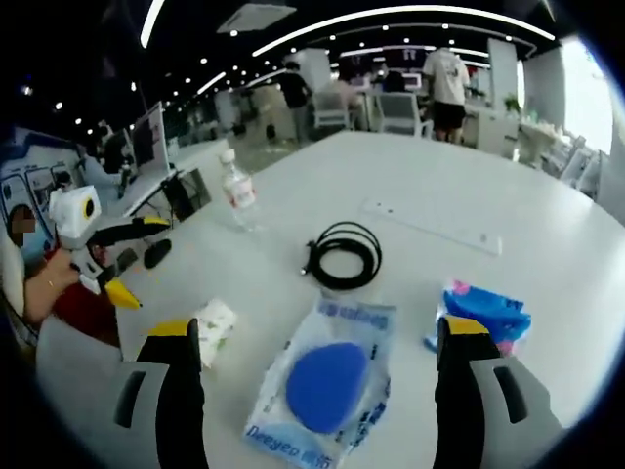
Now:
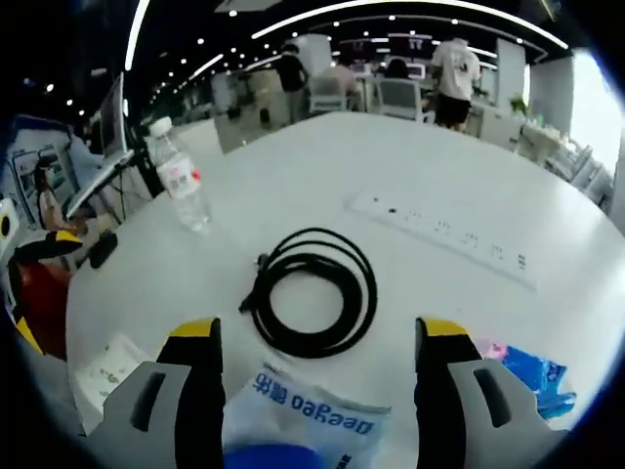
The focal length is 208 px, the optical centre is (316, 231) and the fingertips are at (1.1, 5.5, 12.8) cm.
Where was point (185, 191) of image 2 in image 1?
[247, 202]
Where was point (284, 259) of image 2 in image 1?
[326, 241]
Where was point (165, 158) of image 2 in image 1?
[225, 178]
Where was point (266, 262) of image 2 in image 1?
[315, 244]
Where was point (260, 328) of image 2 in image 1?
[316, 280]
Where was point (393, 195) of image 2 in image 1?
[395, 201]
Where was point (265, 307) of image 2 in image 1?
[317, 268]
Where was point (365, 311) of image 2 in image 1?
[376, 267]
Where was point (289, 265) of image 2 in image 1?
[329, 245]
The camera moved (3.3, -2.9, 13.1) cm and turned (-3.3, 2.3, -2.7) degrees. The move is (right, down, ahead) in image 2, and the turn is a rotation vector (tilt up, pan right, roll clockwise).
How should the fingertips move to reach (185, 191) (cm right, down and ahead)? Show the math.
Same point in image 1: (247, 202)
Lens distortion: too large to triangulate
Estimated depth ≈ 23.6 cm
Right of the camera ≈ -17.7 cm
Down from the camera ≈ -5.3 cm
From the fingertips = (right, down, depth) - fingertips = (-17.7, -5.3, 23.6) - (1.1, 5.5, 12.8) = (-18.8, -10.8, 10.8) cm
Between the fingers? no
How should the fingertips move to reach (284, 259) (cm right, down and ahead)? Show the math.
Same point in image 1: (326, 241)
Lens distortion: small
Corrected for the turn = (326, 241) rotated by (3.3, -2.3, 2.7) degrees = (317, 229)
Parallax in x = 317 - 284 = 33 px
Pixels from centre = 317 - 316 = 1 px
Depth = (focal length · move right - pixels from centre · move ahead) / parallax = (208 · 3.3 - 1 · 13.1) / 33 = (686.4 - 13.1) / 33 = 673.3 / 33 = 20.4 cm
Right of the camera = (x - centre x) · depth / focal length = (284 - 316) · 20.4 / 208 = -3.1 cm
Down from the camera = (y - centre y) · depth / focal length = (259 - 231) · 20.4 / 208 = 2.7 cm
From the fingertips = (right, down, depth) - fingertips = (-3.1, 2.7, 20.4) - (1.1, 5.5, 12.8) = (-4.2, -2.8, 7.6) cm
Between the fingers? no
